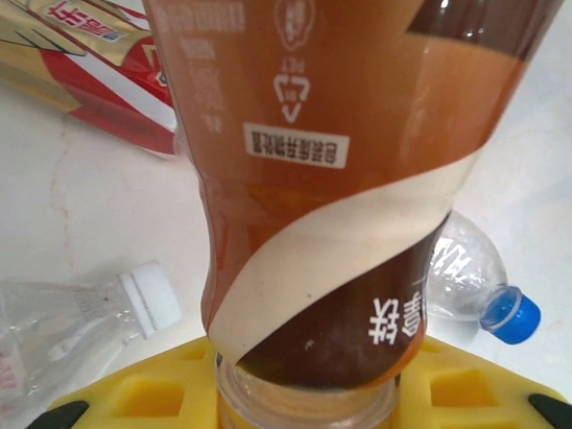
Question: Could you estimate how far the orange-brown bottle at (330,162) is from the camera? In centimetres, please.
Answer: about 5.1 centimetres

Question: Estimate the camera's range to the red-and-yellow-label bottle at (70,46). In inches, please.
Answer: about 8.0 inches

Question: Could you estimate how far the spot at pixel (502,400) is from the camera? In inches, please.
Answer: about 2.4 inches

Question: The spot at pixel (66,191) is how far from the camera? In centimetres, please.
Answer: about 23.9 centimetres

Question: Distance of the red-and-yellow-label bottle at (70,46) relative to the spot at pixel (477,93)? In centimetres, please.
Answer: about 21.2 centimetres

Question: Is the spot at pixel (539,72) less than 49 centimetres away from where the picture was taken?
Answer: yes

